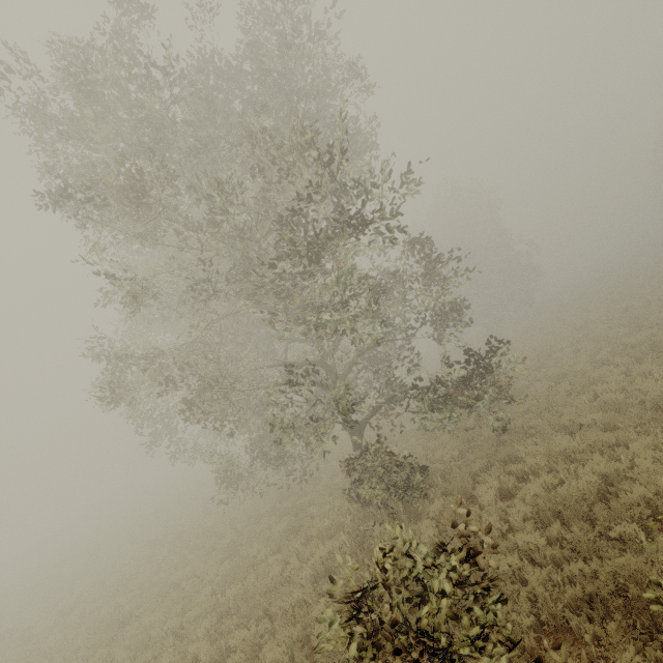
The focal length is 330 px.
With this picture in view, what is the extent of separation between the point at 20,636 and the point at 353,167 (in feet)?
78.2

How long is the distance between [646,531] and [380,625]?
5500 mm

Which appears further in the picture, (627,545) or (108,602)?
(108,602)

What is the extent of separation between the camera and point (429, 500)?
10.1m

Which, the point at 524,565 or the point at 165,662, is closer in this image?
the point at 524,565

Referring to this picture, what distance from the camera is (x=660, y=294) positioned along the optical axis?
19.2m

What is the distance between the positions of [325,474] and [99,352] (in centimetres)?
1135

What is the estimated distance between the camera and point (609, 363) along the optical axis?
13562 millimetres

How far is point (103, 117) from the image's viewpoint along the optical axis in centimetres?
892

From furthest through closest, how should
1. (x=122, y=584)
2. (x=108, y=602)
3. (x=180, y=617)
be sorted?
1. (x=122, y=584)
2. (x=108, y=602)
3. (x=180, y=617)

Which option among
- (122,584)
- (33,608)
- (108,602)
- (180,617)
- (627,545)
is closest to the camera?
(627,545)

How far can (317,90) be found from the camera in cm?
1092

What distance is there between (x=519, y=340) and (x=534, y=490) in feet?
66.8

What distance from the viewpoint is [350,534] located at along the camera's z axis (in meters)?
10.3

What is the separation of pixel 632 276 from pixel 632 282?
10.4 ft

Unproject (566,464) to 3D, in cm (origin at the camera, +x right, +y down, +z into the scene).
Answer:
(605, 343, 855)

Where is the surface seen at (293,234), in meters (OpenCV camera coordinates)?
(-0.82, -2.10, 7.18)

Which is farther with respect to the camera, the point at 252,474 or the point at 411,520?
the point at 252,474

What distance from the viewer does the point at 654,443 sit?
25.1 feet

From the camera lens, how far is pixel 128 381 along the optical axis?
11.9 metres
